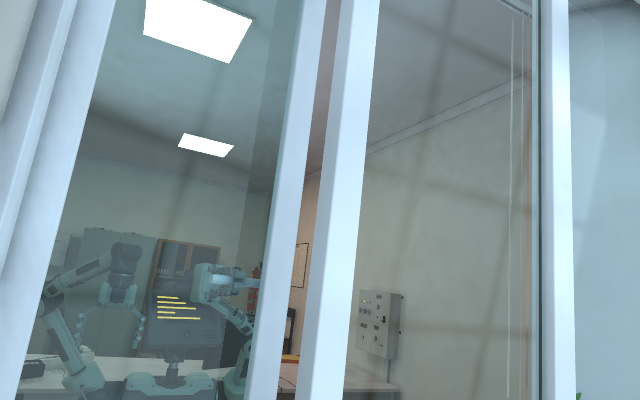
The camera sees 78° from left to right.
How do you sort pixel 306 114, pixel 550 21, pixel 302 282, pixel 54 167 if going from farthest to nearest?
pixel 302 282 → pixel 550 21 → pixel 306 114 → pixel 54 167

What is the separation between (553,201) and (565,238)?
0.310 ft

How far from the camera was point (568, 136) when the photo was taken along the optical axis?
102.4 cm

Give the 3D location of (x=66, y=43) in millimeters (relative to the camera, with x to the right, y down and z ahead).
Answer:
(-380, -235, 591)

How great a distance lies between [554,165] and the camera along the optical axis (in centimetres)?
98.0

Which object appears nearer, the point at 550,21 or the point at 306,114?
the point at 306,114

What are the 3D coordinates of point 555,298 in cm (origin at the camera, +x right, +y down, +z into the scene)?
(54.6, 22.8, 91.3)

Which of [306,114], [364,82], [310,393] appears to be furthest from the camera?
[306,114]

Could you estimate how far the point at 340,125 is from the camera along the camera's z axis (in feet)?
2.34

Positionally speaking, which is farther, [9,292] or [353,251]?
[353,251]

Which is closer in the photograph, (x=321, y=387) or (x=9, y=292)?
(x=9, y=292)

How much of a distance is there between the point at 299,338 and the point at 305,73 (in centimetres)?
444.1

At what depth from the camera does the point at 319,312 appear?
64.7 centimetres

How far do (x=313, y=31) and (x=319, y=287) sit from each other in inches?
23.08

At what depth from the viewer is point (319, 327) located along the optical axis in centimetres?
64.1

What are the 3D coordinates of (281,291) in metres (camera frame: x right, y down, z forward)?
(-0.077, 0.183, 0.787)

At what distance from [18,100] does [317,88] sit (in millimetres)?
2664

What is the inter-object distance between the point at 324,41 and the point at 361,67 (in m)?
1.84

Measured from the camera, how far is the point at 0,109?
1.569ft

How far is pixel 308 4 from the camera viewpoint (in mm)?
902

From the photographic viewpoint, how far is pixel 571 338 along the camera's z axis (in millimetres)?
918

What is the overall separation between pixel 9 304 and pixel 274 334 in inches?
16.69

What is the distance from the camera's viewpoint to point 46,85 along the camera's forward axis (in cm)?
53.3
